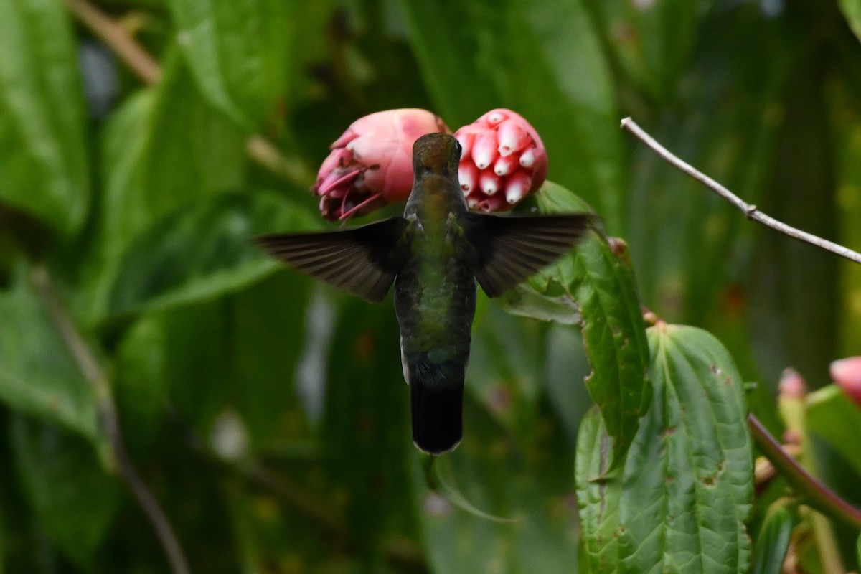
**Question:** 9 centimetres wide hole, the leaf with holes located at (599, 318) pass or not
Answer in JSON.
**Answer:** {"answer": true}

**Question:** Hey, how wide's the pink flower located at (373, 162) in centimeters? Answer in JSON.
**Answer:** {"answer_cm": 2.9}

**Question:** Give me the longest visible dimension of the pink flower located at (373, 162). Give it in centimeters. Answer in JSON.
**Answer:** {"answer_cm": 4.7}

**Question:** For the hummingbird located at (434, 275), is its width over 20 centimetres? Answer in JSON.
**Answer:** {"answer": false}

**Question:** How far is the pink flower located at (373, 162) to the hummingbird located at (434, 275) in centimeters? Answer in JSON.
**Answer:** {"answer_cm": 4.5}

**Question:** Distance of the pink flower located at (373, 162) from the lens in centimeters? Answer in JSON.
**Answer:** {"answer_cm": 52.2}

